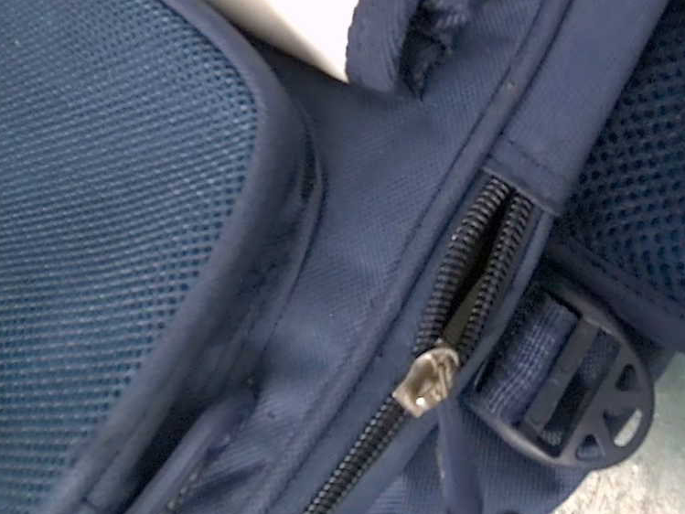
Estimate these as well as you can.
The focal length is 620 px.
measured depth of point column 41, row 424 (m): 0.13
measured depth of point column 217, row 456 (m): 0.12
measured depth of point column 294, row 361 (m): 0.12
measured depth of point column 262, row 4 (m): 0.13
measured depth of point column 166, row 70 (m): 0.13
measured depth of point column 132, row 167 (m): 0.13
